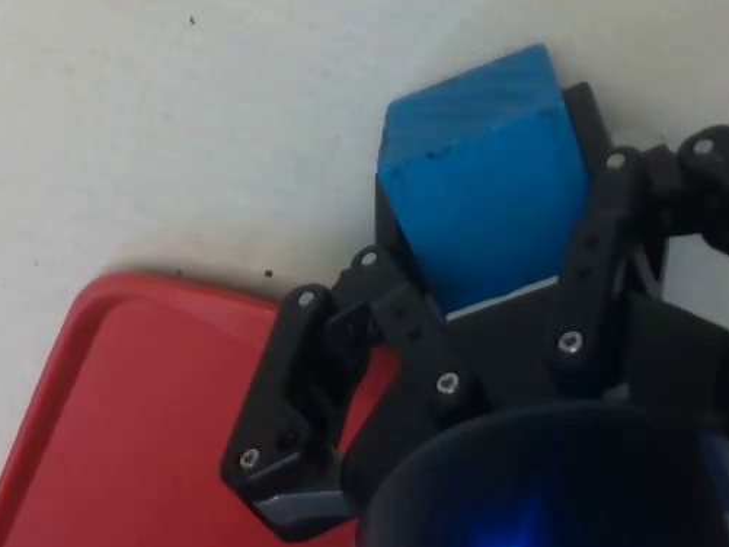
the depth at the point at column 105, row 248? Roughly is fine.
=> 31 cm
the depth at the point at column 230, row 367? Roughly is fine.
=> 33 cm
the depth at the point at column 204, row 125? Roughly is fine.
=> 28 cm
